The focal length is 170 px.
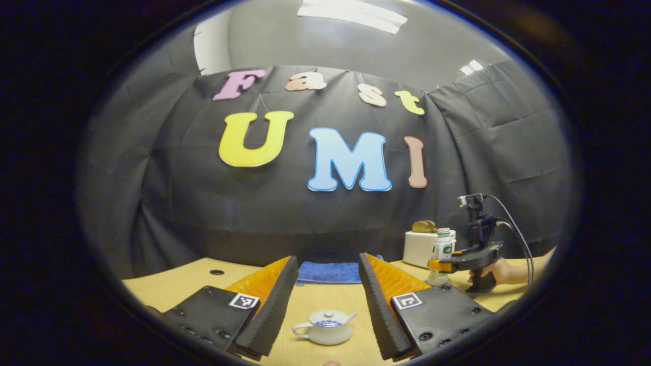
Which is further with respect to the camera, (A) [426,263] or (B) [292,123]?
(B) [292,123]

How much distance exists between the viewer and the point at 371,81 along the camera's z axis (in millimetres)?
893

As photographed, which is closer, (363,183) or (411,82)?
(363,183)

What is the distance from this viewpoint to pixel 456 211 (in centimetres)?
70.2

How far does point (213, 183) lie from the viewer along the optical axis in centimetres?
60.1

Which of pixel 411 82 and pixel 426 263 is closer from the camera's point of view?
pixel 426 263

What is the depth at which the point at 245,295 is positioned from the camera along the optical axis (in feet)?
0.217

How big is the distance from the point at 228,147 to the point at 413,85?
150.9cm

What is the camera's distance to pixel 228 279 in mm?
416

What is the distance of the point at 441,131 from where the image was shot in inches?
32.48

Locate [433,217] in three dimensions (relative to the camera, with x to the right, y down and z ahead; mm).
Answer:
(578, 181, 733)

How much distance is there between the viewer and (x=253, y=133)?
67.9 centimetres

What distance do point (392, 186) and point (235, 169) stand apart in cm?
72.7

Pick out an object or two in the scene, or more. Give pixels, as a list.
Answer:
- white teapot (324, 327)
- wooden table (168, 284)
- water bottle (440, 249)

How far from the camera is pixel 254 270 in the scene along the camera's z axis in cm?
55.9

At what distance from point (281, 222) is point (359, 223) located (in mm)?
325

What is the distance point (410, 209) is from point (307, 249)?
53.0 centimetres

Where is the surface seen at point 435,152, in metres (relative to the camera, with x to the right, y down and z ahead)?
(0.669, -0.249, 0.813)
